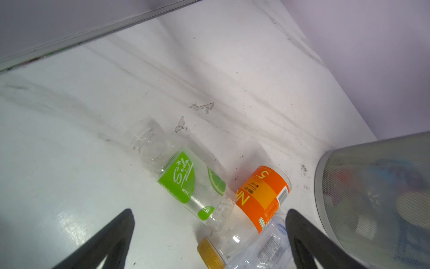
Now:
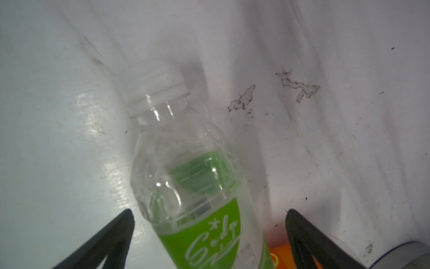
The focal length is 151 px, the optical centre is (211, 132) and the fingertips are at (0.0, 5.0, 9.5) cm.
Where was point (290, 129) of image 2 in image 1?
[211, 126]
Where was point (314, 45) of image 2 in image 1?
[200, 88]
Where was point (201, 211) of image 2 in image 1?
[171, 160]
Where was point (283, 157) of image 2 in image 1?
[216, 140]
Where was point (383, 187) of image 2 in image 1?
[282, 130]
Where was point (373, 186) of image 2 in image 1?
[276, 132]
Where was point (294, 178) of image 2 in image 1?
[229, 148]
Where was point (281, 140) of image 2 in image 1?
[209, 133]
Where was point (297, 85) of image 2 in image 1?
[202, 106]
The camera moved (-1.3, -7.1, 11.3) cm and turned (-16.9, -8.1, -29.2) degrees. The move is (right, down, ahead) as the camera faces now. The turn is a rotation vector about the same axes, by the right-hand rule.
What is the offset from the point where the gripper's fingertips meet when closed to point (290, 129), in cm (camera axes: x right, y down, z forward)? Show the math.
Same point in image 1: (211, 126)
Lens distortion: small
Corrected for the turn = (211, 126) rotated by (16.9, 8.1, 29.2) degrees = (247, 88)
Disparity in x = 247 - 290 = -43 px
Pixels from centre = 247 - 211 = 36 px
Depth = (focal length * move right - pixels from centre * move ahead) / disparity = (151 * (-1.3) - 36 * 11.3) / (-43) = (-196.3 - 406.8) / (-43) = -603.1 / (-43) = 14.0 cm
Right of the camera = (x - centre x) * depth / focal length = (290 - 211) * 14.0 / 151 = 7.3 cm
Down from the camera = (y - centre y) * depth / focal length = (129 - 132) * 14.0 / 151 = -0.3 cm
Offset = (right, down, depth) - fingertips = (7.3, -0.3, 14.0) - (0.0, 5.0, 9.5) = (7.3, -5.3, 4.5) cm
If I closed now, would that point be between the fingertips? no
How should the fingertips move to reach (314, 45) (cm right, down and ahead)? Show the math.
Same point in image 1: (200, 88)
Lens distortion: small
Corrected for the turn = (200, 88) rotated by (16.9, 8.1, 29.2) degrees = (259, 41)
Disparity in x = 259 - 314 = -55 px
Pixels from centre = 259 - 211 = 48 px
Depth = (focal length * move right - pixels from centre * move ahead) / disparity = (151 * (-1.3) - 48 * 11.3) / (-55) = (-196.3 - 542.4) / (-55) = -738.7 / (-55) = 13.4 cm
Right of the camera: about 9.1 cm
Down from the camera: about -7.2 cm
Offset = (right, down, depth) - fingertips = (9.1, -7.2, 13.4) - (0.0, 5.0, 9.5) = (9.1, -12.2, 3.9) cm
If I closed now, would that point be between the fingertips? no
